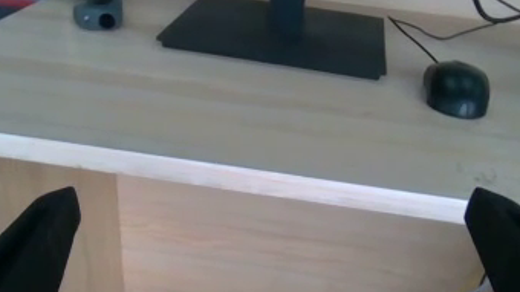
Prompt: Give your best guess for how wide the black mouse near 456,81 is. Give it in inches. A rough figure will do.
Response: About 2 inches, judging by the image.

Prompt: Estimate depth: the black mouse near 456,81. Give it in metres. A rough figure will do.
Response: I'd say 0.42 metres.

